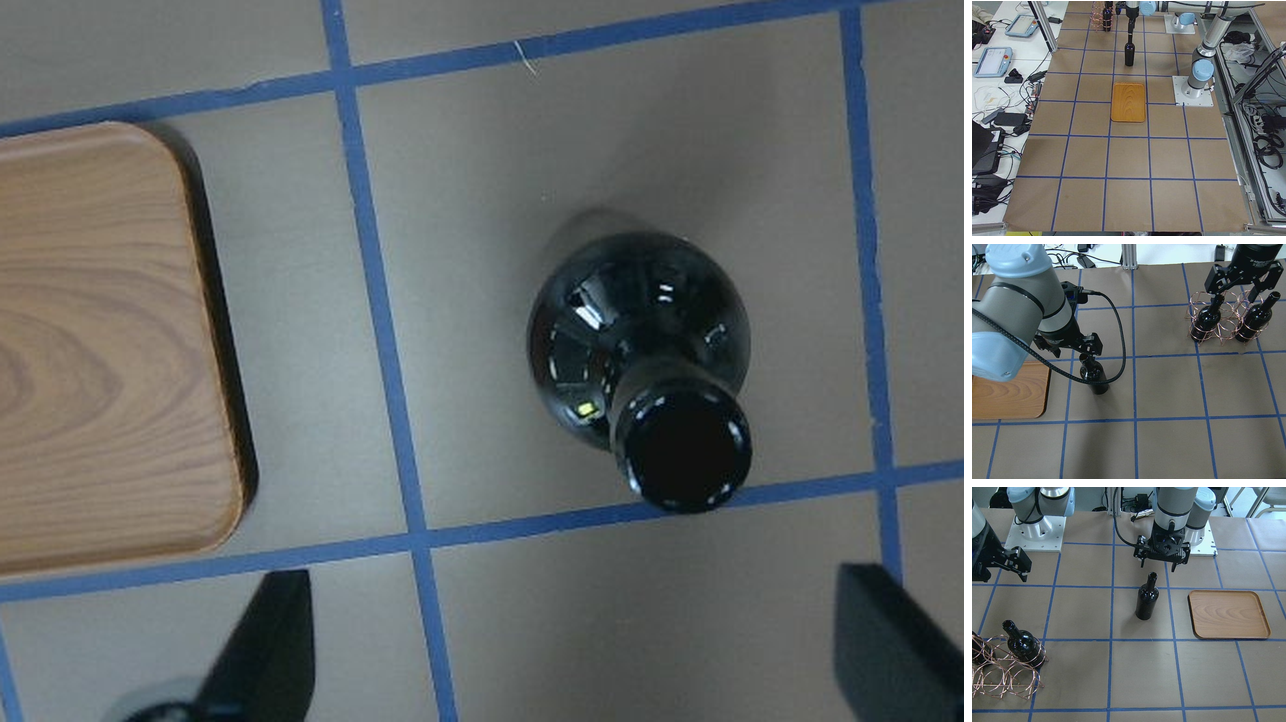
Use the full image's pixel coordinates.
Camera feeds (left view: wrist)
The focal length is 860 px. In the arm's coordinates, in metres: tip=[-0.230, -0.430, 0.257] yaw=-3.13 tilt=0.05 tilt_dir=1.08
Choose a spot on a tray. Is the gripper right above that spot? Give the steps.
Tray: pixel (34, 351)
Going straight down, the gripper lands at: (545, 355)
Error right in the picture ≈ -0.251 m
Error up in the picture ≈ -0.016 m
Picture right, in the arm's axes = (cos(yaw), sin(yaw)) = (cos(-3.13), sin(-3.13)) = (-1.000, -0.012)
Picture up, in the arm's axes = (-sin(yaw), cos(yaw)) = (0.012, -1.000)
Move = error right · picture right + error up · picture up = -0.251 · (-1.000, -0.012) + (-0.016) · (0.012, -1.000) = (0.251, 0.019) m
Target = tip + move = (-0.230, -0.430) + (0.251, 0.019) = (0.021, -0.411) m
Length of the move = √(0.251² + 0.019²) = 0.252 m
Lined up (within 0.02 m)? 0.252 ≥ 0.02, so no
